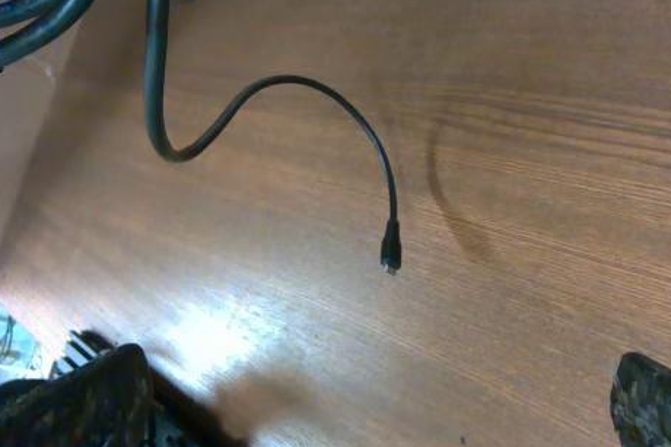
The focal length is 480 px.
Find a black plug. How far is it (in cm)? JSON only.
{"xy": [391, 250], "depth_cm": 38.3}
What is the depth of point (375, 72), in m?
0.443
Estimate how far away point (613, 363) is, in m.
0.286
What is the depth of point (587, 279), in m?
0.305
